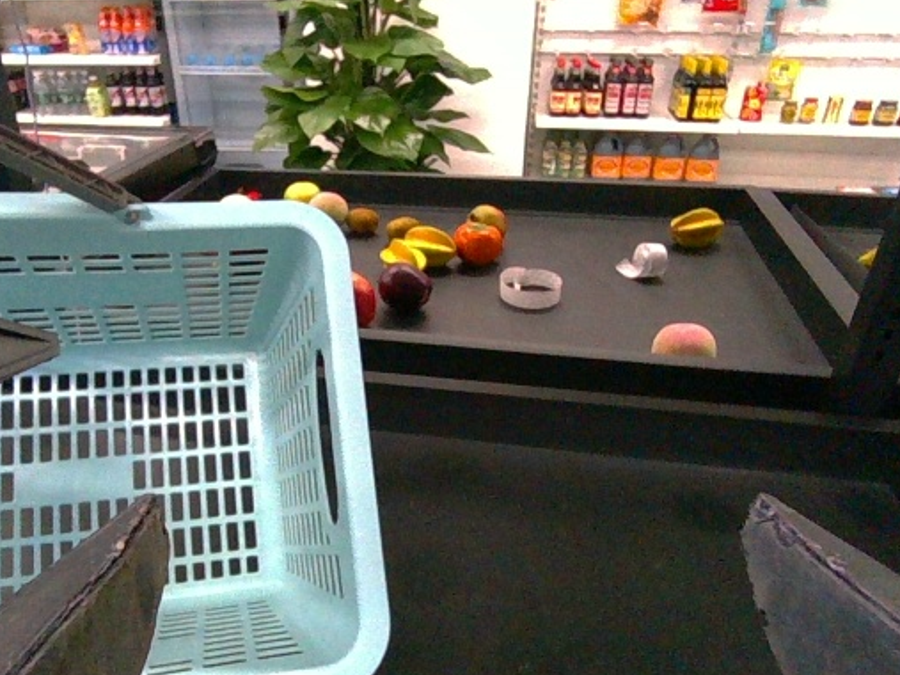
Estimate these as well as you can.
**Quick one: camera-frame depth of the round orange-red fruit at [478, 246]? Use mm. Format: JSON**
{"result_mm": 1258}

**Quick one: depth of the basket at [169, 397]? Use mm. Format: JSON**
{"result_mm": 579}

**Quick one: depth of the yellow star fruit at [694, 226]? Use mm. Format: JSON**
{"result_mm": 1307}

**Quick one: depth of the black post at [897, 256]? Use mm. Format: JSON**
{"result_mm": 684}

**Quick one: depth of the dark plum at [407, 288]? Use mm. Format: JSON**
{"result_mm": 1109}

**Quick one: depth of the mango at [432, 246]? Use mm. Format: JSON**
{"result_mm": 1253}

